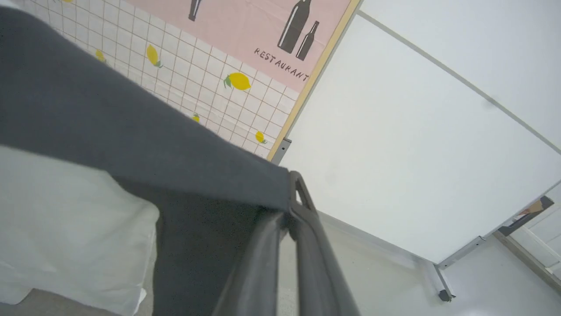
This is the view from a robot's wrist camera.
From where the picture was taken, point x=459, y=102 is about 74.7 centimeters away.
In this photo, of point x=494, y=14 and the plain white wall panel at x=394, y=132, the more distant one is the plain white wall panel at x=394, y=132.
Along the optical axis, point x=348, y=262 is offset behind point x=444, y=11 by 45.9 centimeters.
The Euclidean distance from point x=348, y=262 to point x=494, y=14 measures 108.1 centimeters.
